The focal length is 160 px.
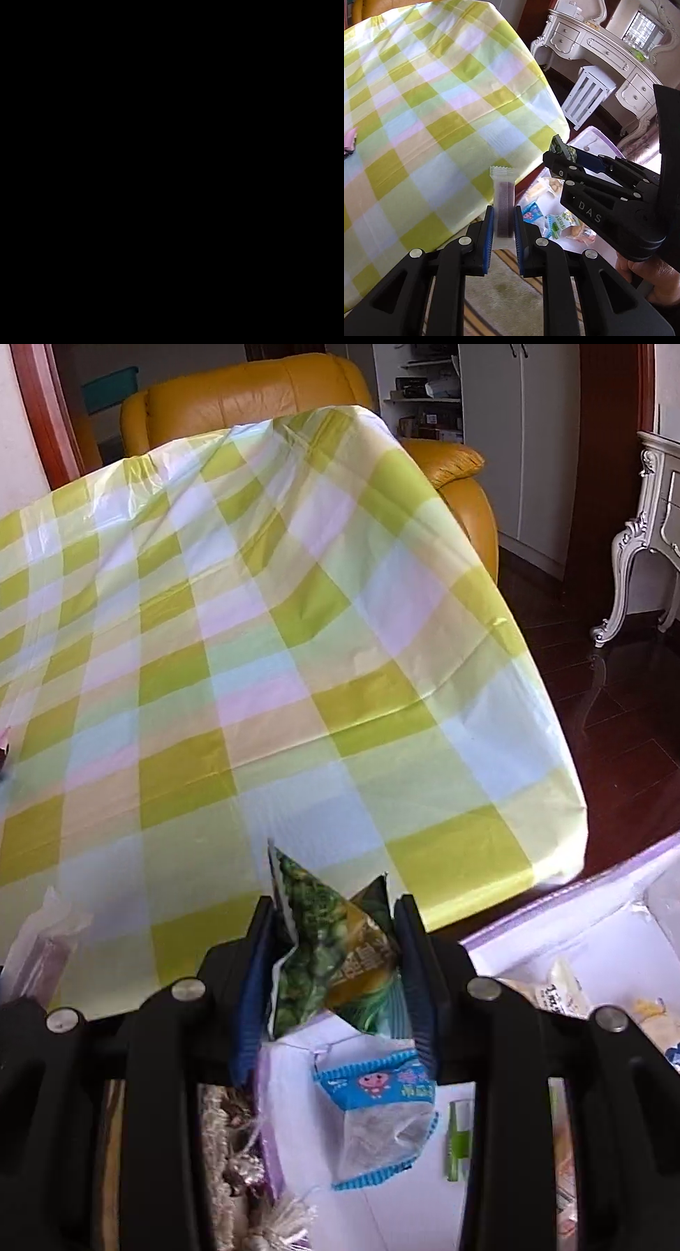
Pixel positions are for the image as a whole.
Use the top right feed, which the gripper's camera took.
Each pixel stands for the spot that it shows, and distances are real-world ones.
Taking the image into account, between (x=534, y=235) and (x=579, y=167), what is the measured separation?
3.18 inches

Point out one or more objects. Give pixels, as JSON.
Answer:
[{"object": "window", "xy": [643, 28]}]

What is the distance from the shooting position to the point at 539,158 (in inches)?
9.35

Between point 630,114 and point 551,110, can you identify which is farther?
point 630,114

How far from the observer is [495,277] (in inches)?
4.68

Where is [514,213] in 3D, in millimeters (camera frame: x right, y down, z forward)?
(2, 33, 115)

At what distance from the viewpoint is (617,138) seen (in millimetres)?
1423

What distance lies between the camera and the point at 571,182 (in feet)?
0.362

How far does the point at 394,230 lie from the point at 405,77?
11.74 inches

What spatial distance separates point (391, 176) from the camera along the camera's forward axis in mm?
163

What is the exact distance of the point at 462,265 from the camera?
5.9 cm

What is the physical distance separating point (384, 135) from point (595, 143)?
0.470 metres

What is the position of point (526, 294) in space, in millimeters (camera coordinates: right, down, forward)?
(14, 109, 106)

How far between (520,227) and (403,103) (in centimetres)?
27.7

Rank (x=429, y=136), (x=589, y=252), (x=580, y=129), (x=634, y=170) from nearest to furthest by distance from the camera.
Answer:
(x=589, y=252) < (x=634, y=170) < (x=429, y=136) < (x=580, y=129)

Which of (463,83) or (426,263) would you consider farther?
(463,83)

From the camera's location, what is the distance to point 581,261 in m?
0.063

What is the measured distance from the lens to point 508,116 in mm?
257
